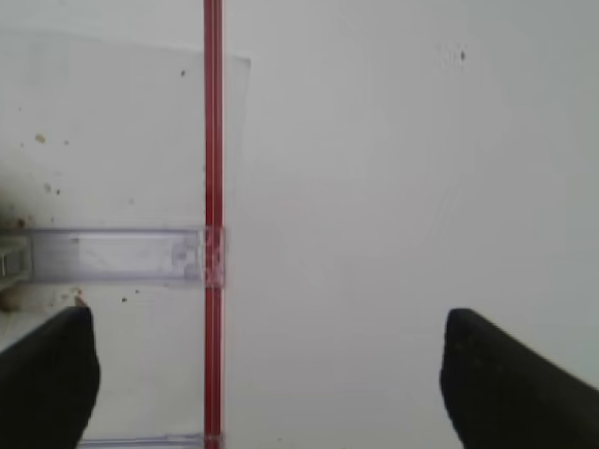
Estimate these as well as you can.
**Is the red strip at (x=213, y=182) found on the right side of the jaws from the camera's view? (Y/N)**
N

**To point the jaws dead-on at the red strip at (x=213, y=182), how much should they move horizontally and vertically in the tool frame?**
3.4 cm left and 2.6 cm down

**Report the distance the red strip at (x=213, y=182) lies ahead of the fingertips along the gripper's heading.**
19.6 cm

